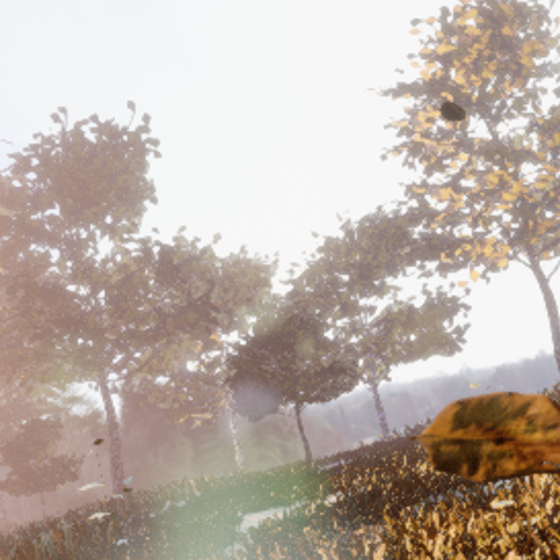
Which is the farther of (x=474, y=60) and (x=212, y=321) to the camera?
(x=474, y=60)

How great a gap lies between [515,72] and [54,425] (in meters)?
43.6

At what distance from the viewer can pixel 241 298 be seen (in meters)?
57.4

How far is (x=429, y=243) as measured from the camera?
1995 inches

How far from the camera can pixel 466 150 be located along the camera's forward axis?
184 feet

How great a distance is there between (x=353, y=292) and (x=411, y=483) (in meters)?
40.4

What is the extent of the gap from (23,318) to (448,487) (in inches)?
1344

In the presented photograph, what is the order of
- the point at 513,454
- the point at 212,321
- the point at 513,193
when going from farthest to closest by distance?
the point at 513,193
the point at 212,321
the point at 513,454

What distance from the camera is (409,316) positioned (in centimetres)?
5040

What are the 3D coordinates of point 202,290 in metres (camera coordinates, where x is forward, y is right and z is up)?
(52.40, -6.31, -1.10)

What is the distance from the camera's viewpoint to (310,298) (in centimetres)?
5262

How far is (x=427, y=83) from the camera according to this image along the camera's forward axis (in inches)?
2058

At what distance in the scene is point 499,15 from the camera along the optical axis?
172 feet

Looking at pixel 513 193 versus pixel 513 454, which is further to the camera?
pixel 513 193

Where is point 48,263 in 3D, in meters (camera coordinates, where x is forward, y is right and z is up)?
(50.85, -18.12, 1.01)

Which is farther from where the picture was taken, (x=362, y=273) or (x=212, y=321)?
(x=362, y=273)

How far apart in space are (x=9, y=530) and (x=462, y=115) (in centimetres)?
5255

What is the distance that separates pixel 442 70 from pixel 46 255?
3337cm

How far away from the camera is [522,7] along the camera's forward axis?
166 feet

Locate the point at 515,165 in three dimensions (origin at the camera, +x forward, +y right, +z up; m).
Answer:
(60.77, 20.79, 9.74)

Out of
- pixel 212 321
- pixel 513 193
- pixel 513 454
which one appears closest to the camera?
pixel 513 454

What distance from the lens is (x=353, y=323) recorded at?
59.8m

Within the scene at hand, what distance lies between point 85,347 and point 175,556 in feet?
99.8
